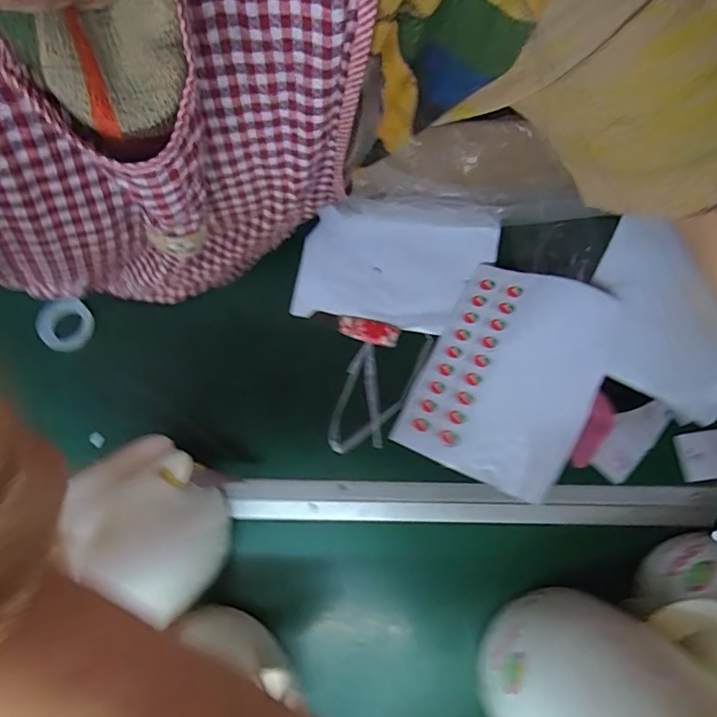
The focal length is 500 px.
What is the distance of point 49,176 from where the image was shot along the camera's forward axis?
0.234m

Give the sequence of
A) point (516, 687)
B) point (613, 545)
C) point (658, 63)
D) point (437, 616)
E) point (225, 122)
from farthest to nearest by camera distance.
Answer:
point (437, 616), point (613, 545), point (516, 687), point (225, 122), point (658, 63)

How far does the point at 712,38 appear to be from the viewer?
0.214 m

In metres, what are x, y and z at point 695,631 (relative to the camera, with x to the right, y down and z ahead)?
(0.259, 0.209, 0.382)

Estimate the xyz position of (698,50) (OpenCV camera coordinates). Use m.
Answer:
(0.149, -0.134, 0.218)

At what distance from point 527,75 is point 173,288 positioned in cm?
36.0

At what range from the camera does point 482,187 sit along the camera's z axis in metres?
0.557

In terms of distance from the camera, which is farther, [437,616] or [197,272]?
[437,616]

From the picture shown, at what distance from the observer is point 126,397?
590 millimetres

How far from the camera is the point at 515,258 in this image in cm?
59.5

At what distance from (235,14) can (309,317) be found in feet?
1.284

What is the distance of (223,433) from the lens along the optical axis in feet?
1.948

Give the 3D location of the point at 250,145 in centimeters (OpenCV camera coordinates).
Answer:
(-6.3, -12.3, 28.9)

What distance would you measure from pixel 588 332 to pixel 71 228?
18.69 inches

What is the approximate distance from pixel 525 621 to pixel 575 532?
0.118m

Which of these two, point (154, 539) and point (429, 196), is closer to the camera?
point (154, 539)

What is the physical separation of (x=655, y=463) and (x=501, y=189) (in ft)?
1.131

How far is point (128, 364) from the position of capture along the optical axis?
0.601 metres

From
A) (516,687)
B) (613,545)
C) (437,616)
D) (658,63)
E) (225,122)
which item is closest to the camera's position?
(658,63)

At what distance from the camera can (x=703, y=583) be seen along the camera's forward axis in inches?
17.12

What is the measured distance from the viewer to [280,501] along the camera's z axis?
0.531 meters

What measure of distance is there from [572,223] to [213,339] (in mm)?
464

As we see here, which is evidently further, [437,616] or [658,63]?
[437,616]
